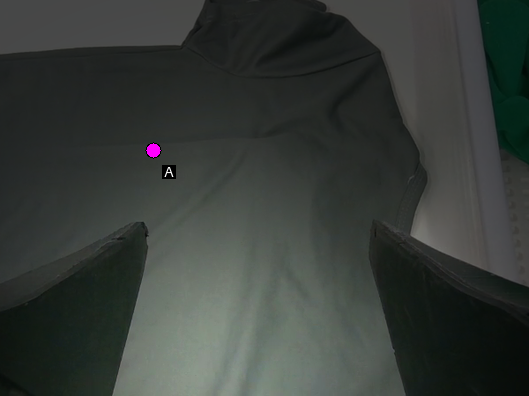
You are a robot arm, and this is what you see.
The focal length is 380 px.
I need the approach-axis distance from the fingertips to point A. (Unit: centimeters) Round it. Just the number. 17
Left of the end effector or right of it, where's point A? left
